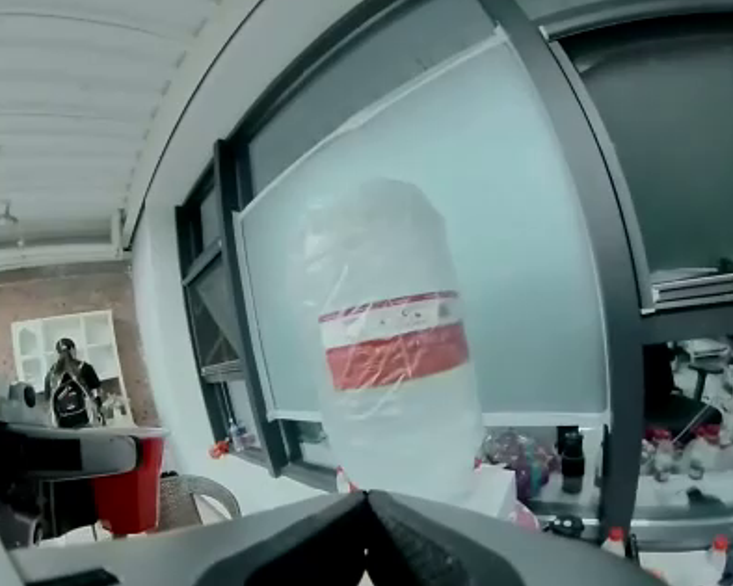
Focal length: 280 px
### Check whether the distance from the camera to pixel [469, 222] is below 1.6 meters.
yes

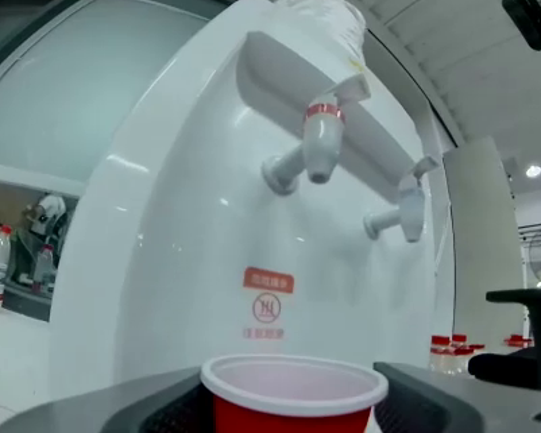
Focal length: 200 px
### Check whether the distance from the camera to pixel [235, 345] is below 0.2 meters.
yes

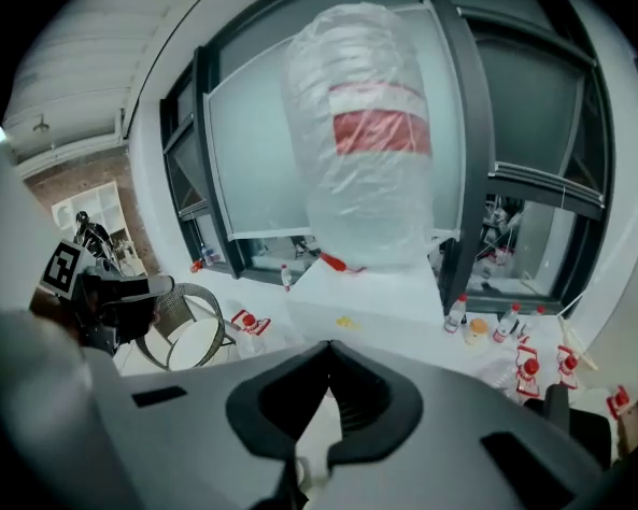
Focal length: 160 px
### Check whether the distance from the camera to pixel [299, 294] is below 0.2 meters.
no

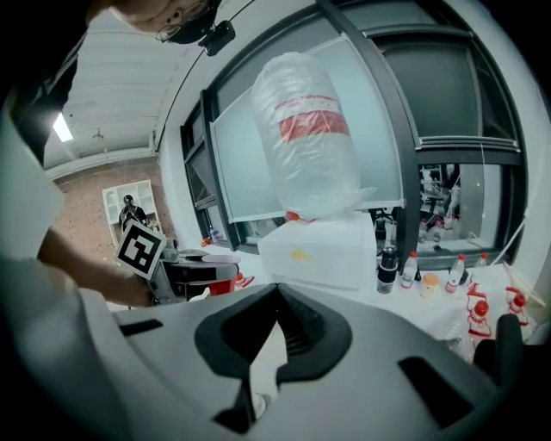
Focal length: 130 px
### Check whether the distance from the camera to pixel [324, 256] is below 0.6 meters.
yes

